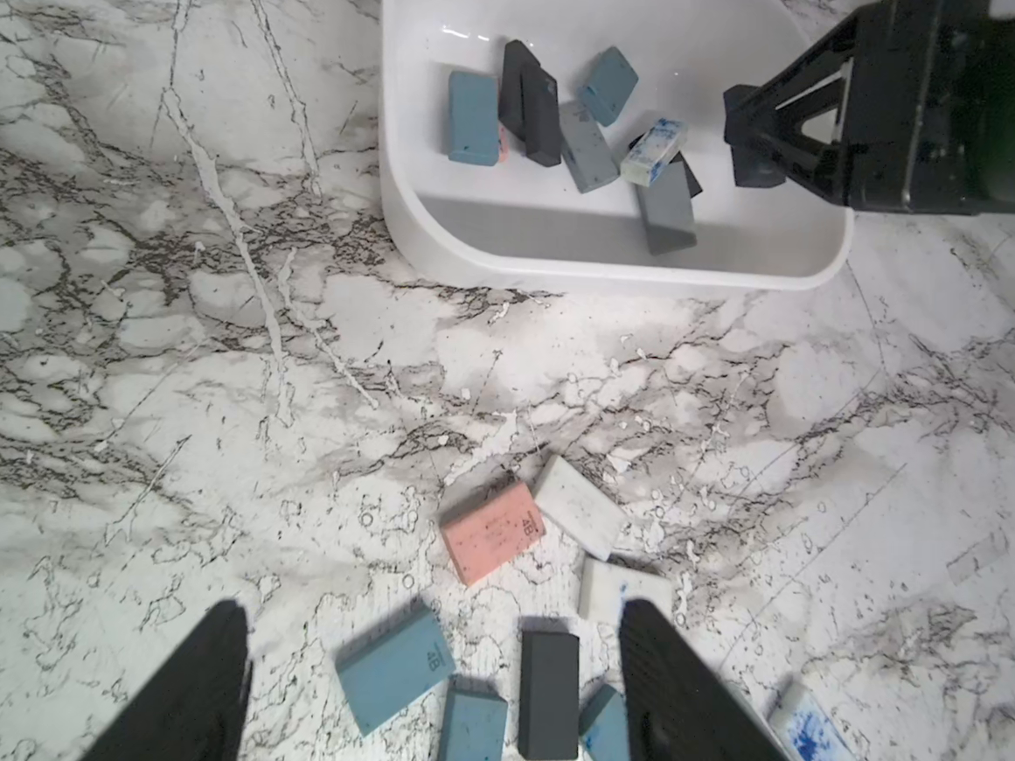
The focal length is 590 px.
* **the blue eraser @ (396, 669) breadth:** 2.6 centimetres
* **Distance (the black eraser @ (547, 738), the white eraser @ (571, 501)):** 8.9 centimetres
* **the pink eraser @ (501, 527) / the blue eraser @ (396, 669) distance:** 6.7 centimetres
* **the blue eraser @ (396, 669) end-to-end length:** 4.2 centimetres
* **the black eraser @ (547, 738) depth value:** 24.3 centimetres
